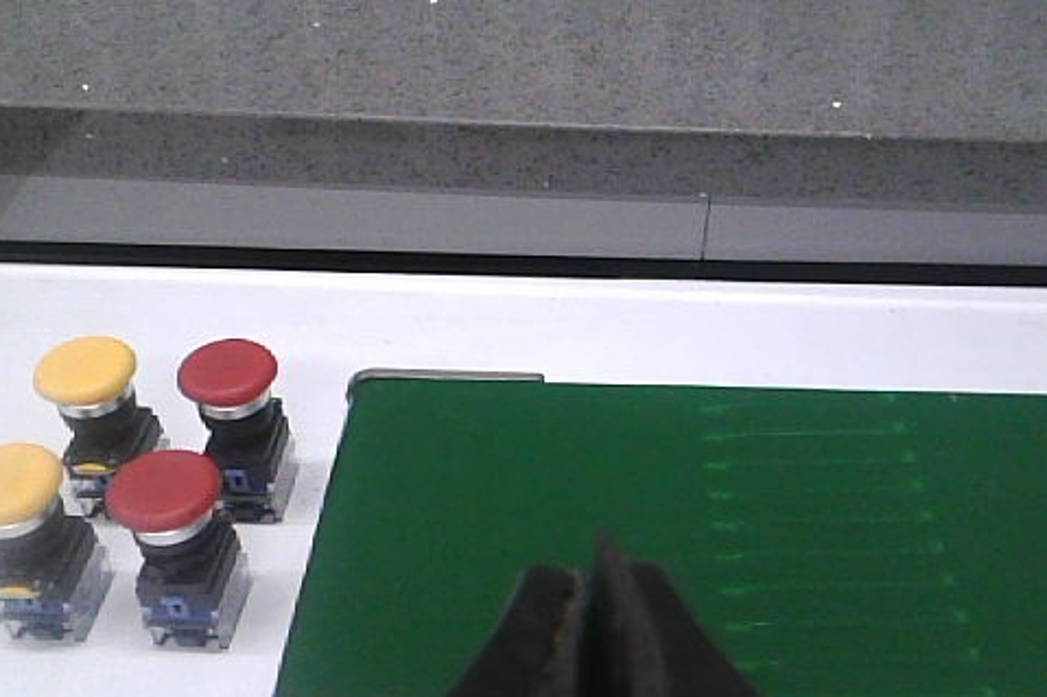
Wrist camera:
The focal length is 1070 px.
From this photo, how wide is the red button at (x=228, y=372)? Tell me briefly.
Best guess: 3.7 centimeters.
How far is the red button at (x=228, y=372) from me, looking through this camera? Answer in a sentence.
The depth is 43.2 centimeters.
